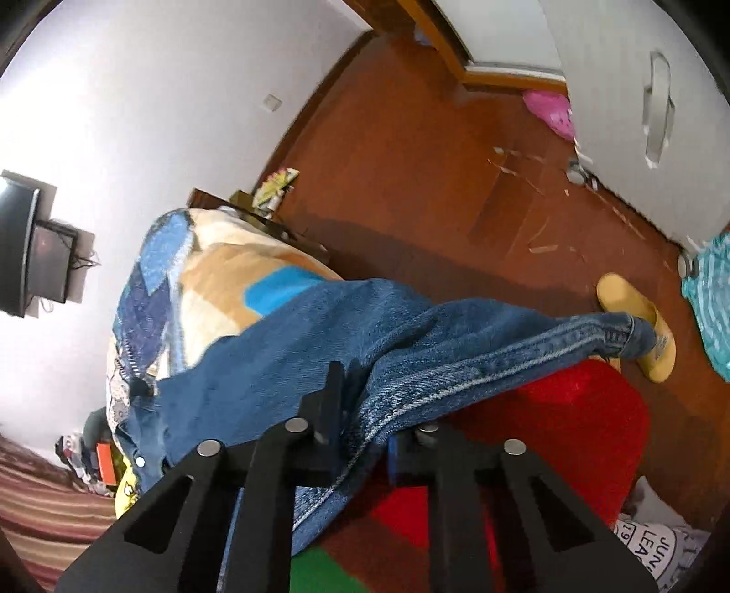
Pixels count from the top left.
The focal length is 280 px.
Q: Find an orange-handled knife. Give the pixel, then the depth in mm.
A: Not in this picture
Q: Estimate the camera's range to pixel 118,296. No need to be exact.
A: 1177 mm
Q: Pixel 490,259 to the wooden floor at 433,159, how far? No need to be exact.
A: 395 mm
